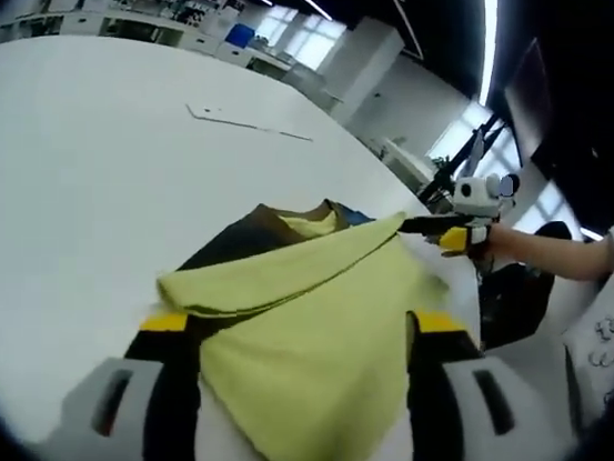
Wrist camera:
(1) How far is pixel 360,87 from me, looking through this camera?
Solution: Roughly 382 centimeters from the viewpoint.
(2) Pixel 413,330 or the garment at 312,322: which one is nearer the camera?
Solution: pixel 413,330
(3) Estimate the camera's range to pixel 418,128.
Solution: About 412 centimeters from the camera.
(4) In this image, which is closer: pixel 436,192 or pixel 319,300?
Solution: Pixel 319,300 is closest.
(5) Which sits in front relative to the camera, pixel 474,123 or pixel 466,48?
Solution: That's pixel 466,48.
